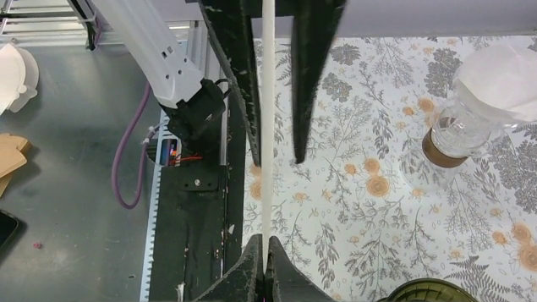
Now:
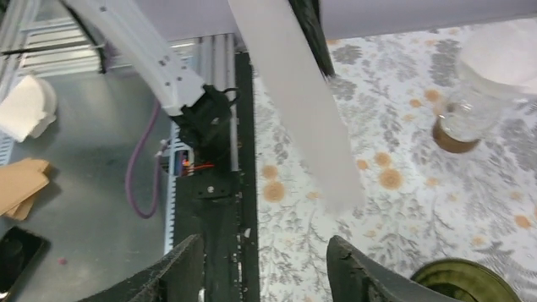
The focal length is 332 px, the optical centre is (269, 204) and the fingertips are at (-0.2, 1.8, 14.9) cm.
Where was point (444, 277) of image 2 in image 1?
[422, 295]
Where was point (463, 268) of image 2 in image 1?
[441, 288]
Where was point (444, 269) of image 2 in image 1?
[423, 288]
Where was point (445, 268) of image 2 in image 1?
[424, 287]
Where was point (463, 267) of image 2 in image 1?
[441, 287]
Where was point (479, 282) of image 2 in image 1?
[454, 301]
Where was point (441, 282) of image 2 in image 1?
[419, 299]
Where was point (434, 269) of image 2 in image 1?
[414, 287]
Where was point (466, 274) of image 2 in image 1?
[442, 293]
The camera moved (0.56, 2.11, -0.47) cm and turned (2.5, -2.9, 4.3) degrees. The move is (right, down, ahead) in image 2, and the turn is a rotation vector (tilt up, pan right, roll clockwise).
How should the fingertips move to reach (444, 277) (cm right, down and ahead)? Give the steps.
Same point in image 1: (422, 295)
Lens distortion: small
With the camera's turn undone = (422, 295) rotated by (-2.5, 2.9, -4.3) degrees = (452, 300)
Shift in y = 300 - 277 = 23 px
Pixels from centre = 300 - 204 = 96 px
Depth = (focal length * move down - pixels from centre * move ahead) / shift = (332 * 2.11 - 96 * (-0.47)) / 23 = (700.52 - (-45.12)) / 23 = 745.64 / 23 = 32.4 cm
Right of the camera: about 17.3 cm
Down from the camera: about 7.2 cm
Offset = (right, down, depth) - fingertips = (17.3, 7.2, 32.4) - (-0.2, 1.8, 14.9) = (17.5, 5.4, 17.5) cm
Would the fingertips close on that exact spot? no
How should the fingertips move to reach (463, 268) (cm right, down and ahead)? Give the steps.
Same point in image 1: (441, 288)
Lens distortion: small
With the camera's turn undone = (441, 288) rotated by (-2.5, 2.9, -4.3) degrees = (472, 292)
Shift in y = 292 - 268 = 24 px
Pixels from centre = 292 - 204 = 88 px
Depth = (focal length * move down - pixels from centre * move ahead) / shift = (332 * 2.11 - 88 * (-0.47)) / 24 = (700.52 - (-41.36)) / 24 = 741.88 / 24 = 30.9 cm
Right of the camera: about 18.3 cm
Down from the camera: about 6.0 cm
Offset = (right, down, depth) - fingertips = (18.3, 6.0, 30.9) - (-0.2, 1.8, 14.9) = (18.5, 4.2, 16.0) cm
Would the fingertips close on that exact spot? no
